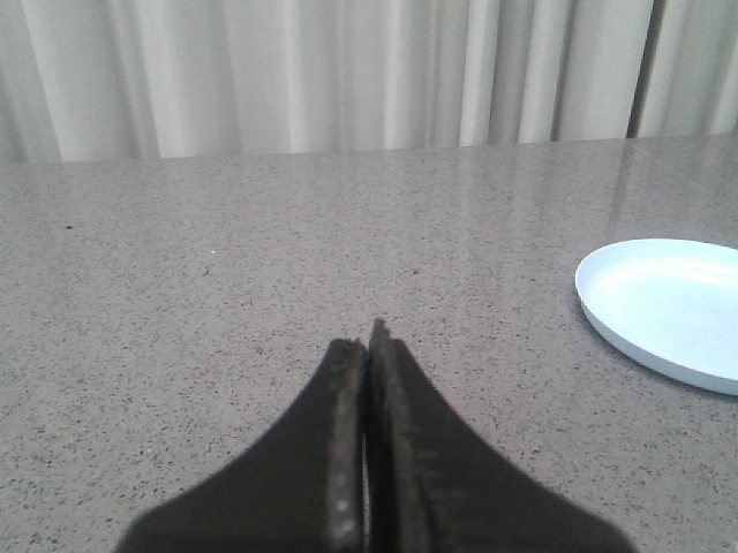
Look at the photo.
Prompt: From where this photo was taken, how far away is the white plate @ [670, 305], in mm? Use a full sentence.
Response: Along the camera's viewing axis, the white plate @ [670, 305] is 433 mm out.

